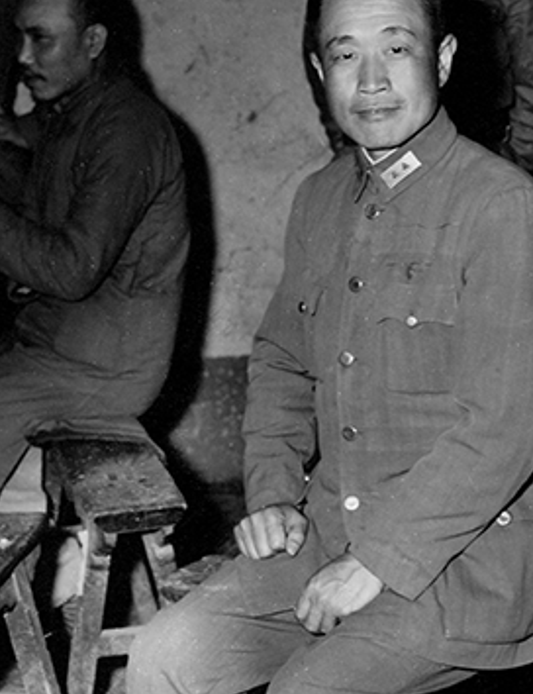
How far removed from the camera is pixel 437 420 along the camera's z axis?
2.43 meters

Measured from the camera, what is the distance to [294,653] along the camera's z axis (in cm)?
236

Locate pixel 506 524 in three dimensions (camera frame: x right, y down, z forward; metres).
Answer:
(0.38, 0.28, 2.36)

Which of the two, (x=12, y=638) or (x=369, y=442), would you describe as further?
(x=12, y=638)

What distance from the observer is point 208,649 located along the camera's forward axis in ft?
7.97

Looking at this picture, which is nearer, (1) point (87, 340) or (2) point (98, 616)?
(2) point (98, 616)

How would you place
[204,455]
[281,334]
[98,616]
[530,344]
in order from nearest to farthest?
[530,344], [281,334], [98,616], [204,455]

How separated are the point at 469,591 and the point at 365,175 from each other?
75 centimetres

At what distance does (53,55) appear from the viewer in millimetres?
3986

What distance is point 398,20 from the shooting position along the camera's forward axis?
2.41m

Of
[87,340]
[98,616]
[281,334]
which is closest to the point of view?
[281,334]

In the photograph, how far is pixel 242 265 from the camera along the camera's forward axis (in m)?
5.63

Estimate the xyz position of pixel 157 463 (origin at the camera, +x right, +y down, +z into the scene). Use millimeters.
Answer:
(-254, 273, 3483)

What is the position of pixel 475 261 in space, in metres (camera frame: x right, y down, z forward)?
(0.33, -0.14, 2.36)

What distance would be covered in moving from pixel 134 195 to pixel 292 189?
1.79 meters

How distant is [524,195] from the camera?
2.36m

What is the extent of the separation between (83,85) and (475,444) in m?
2.03

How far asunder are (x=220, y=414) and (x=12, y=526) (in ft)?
8.90

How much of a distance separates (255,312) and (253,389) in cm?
293

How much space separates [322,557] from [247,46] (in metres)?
3.25

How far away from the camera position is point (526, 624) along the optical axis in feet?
7.76

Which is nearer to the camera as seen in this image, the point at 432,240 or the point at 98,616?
the point at 432,240

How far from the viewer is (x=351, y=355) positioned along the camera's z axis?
2.50 meters
